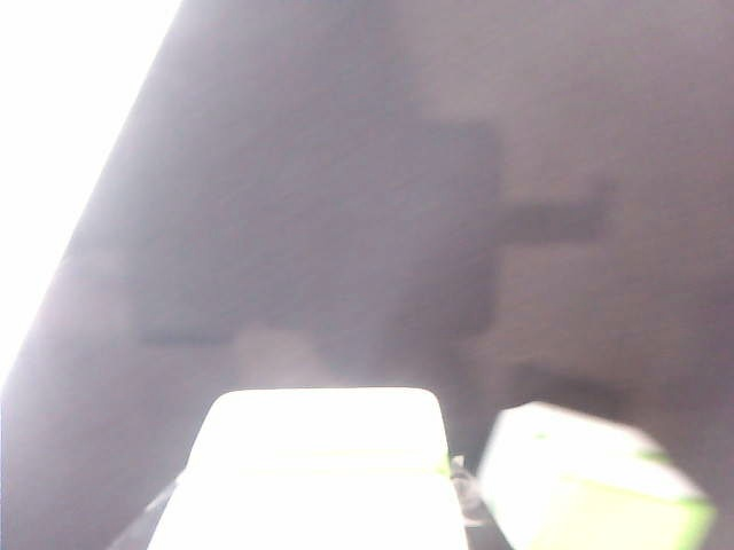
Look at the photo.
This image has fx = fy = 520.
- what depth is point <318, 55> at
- 153 millimeters from the camera.
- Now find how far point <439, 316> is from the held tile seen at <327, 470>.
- It comes to 95 millimeters.
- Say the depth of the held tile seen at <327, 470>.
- I'd say 84 millimeters.
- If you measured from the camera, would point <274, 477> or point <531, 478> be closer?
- That would be point <274, 477>.
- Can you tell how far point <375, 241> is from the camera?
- Looks like 166 millimeters.
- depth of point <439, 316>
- Maybe 172 millimeters.
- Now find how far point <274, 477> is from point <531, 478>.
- About 94 millimeters apart.
